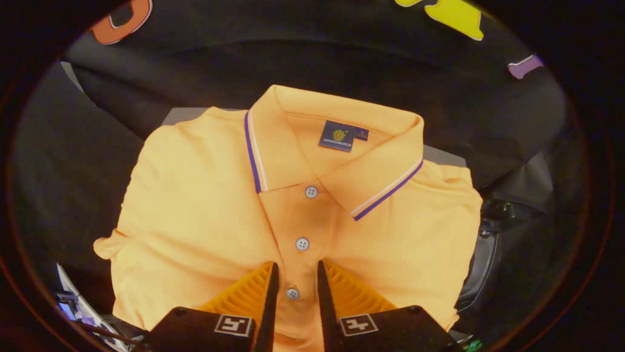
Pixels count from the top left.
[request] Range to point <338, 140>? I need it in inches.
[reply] Looking through the camera, point <338, 140> is about 6.1 inches away.
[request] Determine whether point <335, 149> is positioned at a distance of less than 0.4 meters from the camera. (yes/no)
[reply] yes
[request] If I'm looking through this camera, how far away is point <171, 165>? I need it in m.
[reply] Relative to the camera, point <171, 165> sits at a depth of 0.145 meters.
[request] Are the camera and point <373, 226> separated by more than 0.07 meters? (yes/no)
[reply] yes
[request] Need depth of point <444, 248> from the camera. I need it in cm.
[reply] The distance between the lens and point <444, 248> is 12.6 centimeters.
